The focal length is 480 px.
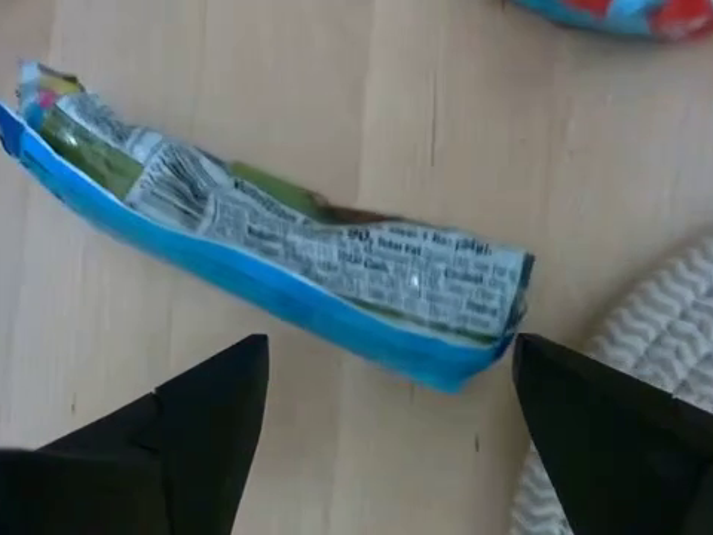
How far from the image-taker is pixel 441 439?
0.381 feet

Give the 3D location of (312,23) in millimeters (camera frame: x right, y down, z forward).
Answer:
(-12, -66, 129)

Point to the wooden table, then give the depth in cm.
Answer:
[343,89], 12.7 cm

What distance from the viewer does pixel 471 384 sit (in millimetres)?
117

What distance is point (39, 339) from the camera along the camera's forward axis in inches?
4.96

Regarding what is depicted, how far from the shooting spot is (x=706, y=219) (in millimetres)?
117

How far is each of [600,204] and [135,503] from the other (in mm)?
115

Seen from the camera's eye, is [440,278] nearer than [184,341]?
Yes

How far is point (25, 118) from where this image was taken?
99 mm

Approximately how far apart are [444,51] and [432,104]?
1.5 cm

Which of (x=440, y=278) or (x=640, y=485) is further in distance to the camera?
(x=440, y=278)

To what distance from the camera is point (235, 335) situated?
0.122 metres

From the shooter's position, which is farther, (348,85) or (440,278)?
(348,85)

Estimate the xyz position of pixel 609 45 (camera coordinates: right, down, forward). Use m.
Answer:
(0.063, -0.056, 0.123)

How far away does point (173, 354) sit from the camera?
12.3cm

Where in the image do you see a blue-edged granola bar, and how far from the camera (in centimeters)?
(269, 237), 10.0 centimeters

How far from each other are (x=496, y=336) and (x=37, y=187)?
5.03 inches

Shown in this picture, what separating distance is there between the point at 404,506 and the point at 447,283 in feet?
0.185

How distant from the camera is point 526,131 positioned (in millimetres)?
122

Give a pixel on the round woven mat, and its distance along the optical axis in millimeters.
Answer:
(700, 311), 109 millimeters
